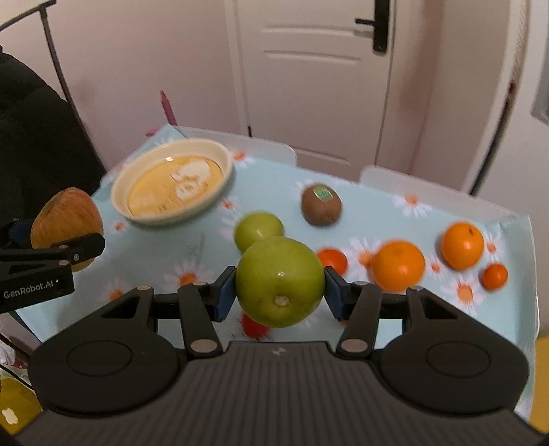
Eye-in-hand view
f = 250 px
For this image, determine the depth of the smooth green apple @ x=280, y=281. Use centimetres.
Answer: ~11.3 cm.
Point x=160, y=222 closer than 45 cm to the lens?
Answer: Yes.
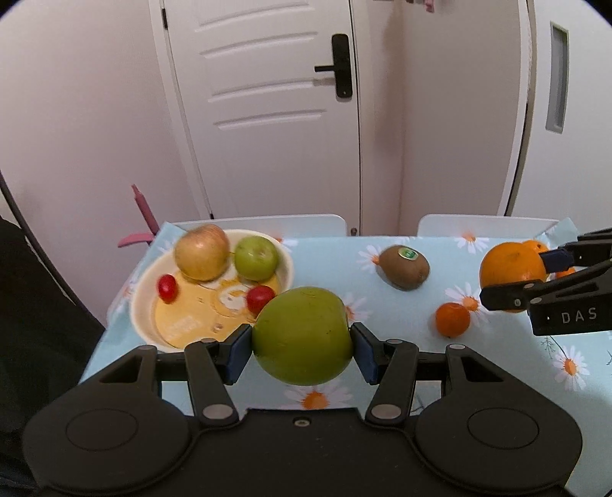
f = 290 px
For this image, determine the depth of the green apple @ x=302, y=340. Use centimetres.
Answer: ~12.4 cm.
Point x=134, y=82 closer than 40 cm to the lens?
Answer: No.
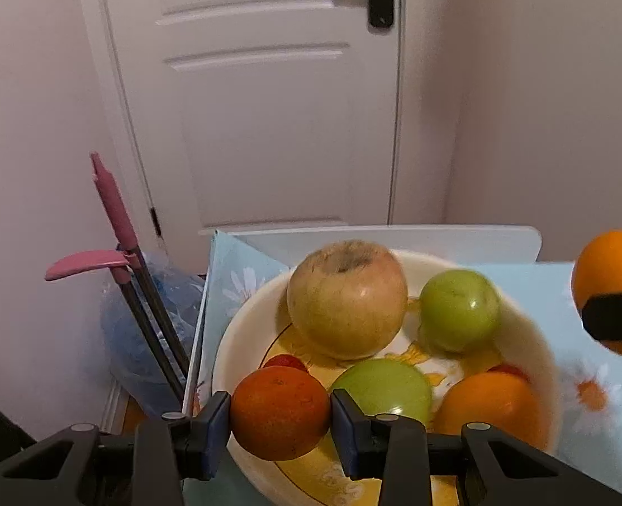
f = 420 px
For this image, determine the depth of the cream bowl @ x=536, y=350. Use centimetres.
Answer: ~22.8 cm.
The small tangerine @ x=279, y=411 closer than 8 cm to the lens?
Answer: No.
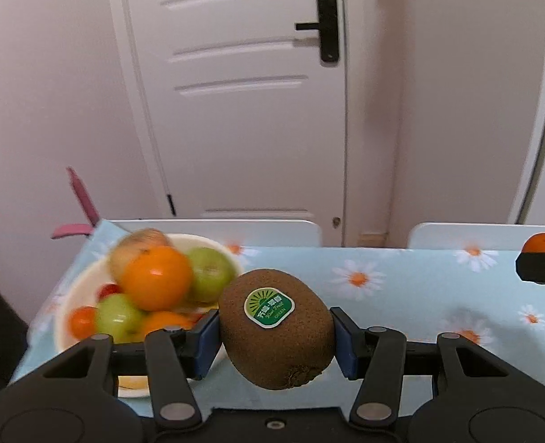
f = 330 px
For this image, determine the depth of the brown kiwi @ x=277, y=328. Use centimetres.
Answer: ~12.2 cm.
The light blue daisy-print cloth @ x=414, y=288 closer than 60 cm to the lens?
Answer: Yes.
